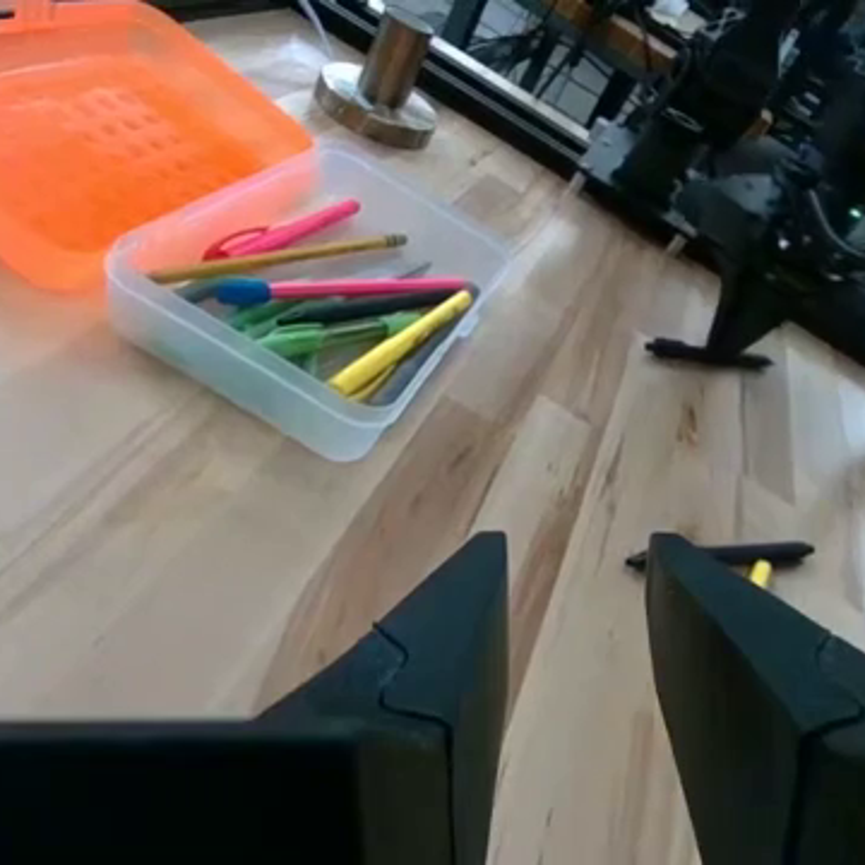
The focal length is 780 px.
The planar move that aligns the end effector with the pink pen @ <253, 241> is 14.5 centimetres left and 1.5 centimetres up.
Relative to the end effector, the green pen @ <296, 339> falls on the left.
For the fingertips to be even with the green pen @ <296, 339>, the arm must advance 24.0 centimetres.
